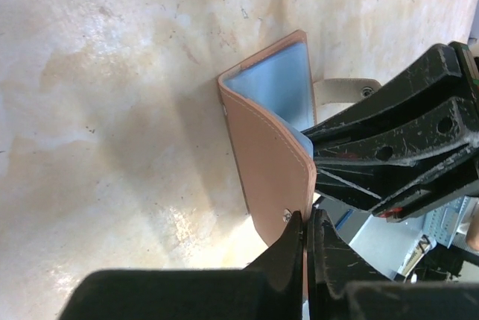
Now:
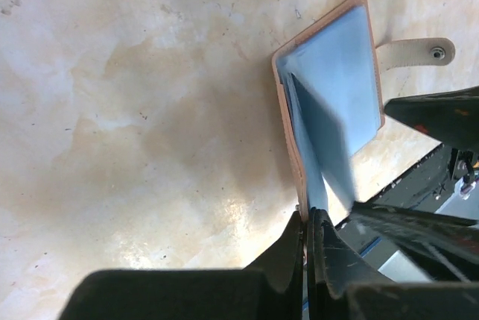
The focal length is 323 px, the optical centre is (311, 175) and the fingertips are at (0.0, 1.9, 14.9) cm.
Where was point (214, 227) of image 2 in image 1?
[176, 239]
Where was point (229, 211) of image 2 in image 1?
[191, 220]
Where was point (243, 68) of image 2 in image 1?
[194, 71]
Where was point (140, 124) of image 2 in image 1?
[87, 138]
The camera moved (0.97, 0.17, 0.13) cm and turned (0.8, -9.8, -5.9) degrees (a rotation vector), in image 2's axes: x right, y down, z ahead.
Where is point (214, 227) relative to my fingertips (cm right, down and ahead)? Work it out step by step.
In image 1: (176, 239)
Lens distortion: small
With the camera's turn undone = (176, 239) rotated by (-0.8, 9.8, 5.9) degrees = (231, 229)
Disparity in x = 231 - 214 = 17 px
Pixels from centre = 231 - 311 = -80 px
Depth = (focal length * move right - pixels from centre * move ahead) / disparity = (323 * 0.97 - (-80) * 0.13) / 17 = (313.31 - (-10.4)) / 17 = 323.71 / 17 = 19.0 cm
Right of the camera = (x - centre x) * depth / focal length = (214 - 311) * 19.0 / 323 = -5.7 cm
Down from the camera = (y - centre y) * depth / focal length = (227 - 175) * 19.0 / 323 = 3.1 cm
Offset = (right, down, depth) - fingertips = (-5.7, 3.1, 19.0) - (0.0, 1.9, 14.9) = (-5.7, 1.2, 4.1) cm
Between the fingers? no
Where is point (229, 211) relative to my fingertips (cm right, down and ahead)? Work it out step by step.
In image 1: (191, 220)
Lens distortion: small
With the camera's turn undone = (191, 220) rotated by (-0.8, 9.8, 5.9) degrees = (246, 213)
Disparity in x = 246 - 229 = 17 px
Pixels from centre = 246 - 311 = -65 px
Depth = (focal length * move right - pixels from centre * move ahead) / disparity = (323 * 0.97 - (-65) * 0.13) / 17 = (313.31 - (-8.45)) / 17 = 321.76 / 17 = 18.9 cm
Right of the camera = (x - centre x) * depth / focal length = (229 - 311) * 18.9 / 323 = -4.8 cm
Down from the camera = (y - centre y) * depth / focal length = (211 - 175) * 18.9 / 323 = 2.1 cm
Offset = (right, down, depth) - fingertips = (-4.8, 2.1, 18.9) - (0.0, 1.9, 14.9) = (-4.8, 0.2, 4.0) cm
Between the fingers? no
